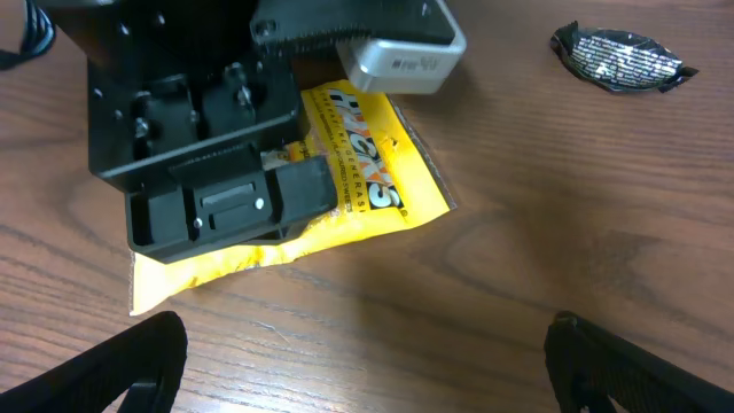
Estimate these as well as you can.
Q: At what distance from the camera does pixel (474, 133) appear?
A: 23.3 cm, roughly.
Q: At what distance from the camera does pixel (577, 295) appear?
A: 19.4 cm, roughly.
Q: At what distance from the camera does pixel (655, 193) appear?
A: 21.2 cm, roughly.
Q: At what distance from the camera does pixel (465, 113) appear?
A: 24.0 cm, roughly.
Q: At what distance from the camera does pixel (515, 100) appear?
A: 24.1 cm, roughly.
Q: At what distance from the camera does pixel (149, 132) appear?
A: 11.5 cm, roughly.
